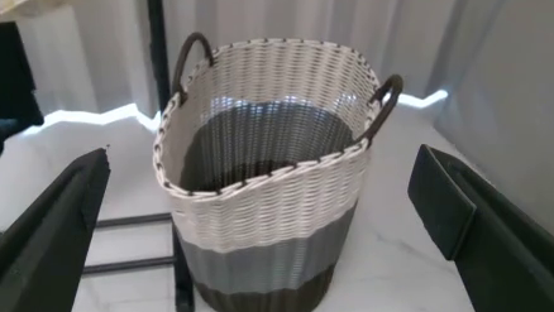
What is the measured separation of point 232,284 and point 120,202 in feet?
1.694

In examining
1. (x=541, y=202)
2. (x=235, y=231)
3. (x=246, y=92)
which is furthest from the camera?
(x=541, y=202)

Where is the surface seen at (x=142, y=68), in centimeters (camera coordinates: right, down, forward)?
(-45.4, -29.5, 134.2)

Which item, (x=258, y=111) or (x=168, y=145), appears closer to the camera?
(x=168, y=145)

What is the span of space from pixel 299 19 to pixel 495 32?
59.4cm

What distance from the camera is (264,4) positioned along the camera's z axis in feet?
4.363

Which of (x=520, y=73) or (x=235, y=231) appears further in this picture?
(x=520, y=73)

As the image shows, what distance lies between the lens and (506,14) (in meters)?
1.282

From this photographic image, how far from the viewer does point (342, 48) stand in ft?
2.873

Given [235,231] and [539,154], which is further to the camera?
[539,154]

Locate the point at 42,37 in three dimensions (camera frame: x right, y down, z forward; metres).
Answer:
(-0.722, -0.369, 1.190)

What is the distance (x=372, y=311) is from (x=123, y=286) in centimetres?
54.2

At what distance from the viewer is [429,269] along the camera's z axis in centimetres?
97.9

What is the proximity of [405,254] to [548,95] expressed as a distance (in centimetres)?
57.3

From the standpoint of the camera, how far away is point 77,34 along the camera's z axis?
1203 mm

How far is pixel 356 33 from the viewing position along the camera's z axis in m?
1.455

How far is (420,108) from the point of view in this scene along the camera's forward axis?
1574mm

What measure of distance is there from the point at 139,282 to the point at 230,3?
898mm

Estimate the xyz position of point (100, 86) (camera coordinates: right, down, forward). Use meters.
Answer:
(-0.598, -0.237, 1.331)

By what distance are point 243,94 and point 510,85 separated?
2.711 ft

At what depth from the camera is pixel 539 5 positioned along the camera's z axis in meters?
1.178

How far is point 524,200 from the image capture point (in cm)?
117.4

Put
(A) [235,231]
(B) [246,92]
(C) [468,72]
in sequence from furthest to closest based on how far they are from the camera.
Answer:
(C) [468,72]
(B) [246,92]
(A) [235,231]
